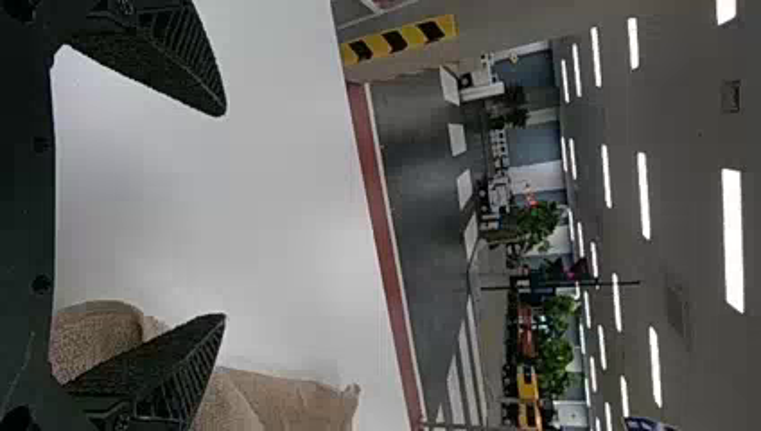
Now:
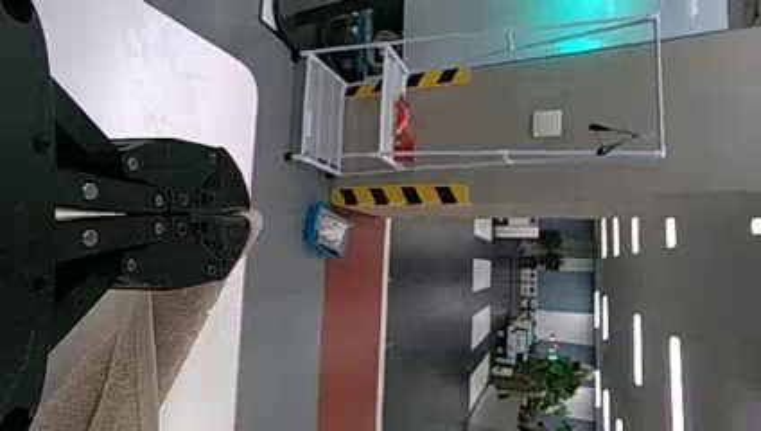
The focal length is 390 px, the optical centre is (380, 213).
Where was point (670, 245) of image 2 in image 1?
[634, 64]
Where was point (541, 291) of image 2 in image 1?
[511, 149]
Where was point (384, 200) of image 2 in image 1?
[368, 53]
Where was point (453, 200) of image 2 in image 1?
[439, 34]
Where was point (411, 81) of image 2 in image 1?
out of view
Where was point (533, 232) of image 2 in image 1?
[499, 88]
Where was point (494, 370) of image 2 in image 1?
[482, 226]
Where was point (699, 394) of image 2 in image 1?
[664, 195]
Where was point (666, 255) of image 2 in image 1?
[631, 77]
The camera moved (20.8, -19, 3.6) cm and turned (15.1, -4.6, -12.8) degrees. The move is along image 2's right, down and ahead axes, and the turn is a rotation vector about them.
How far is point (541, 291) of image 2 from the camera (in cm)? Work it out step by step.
Match in image 1: (511, 149)
Lens distortion: small
Without the rotation = (511, 149) rotated by (-15.1, 4.6, 12.8) degrees = (547, 287)
Parallax in x = 547 - 541 = 6 px, too small to triangulate
Depth ~ 1389.4 cm
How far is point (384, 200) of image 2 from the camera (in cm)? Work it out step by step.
Match in image 1: (368, 53)
Lens distortion: small
Without the rotation = (368, 53) rotated by (-15.1, 4.6, 12.8) degrees = (421, 167)
Parallax in x = 421 - 384 = 37 px
Pixels from centre = 421 - 380 = 41 px
Depth = (focal length * move right - pixels from centre * move ahead) / parallax = (390 * 20.8 - 41 * 3.6) / 37 = (8112 - 147.6) / 37 = 7964.4 / 37 = 215.3 cm
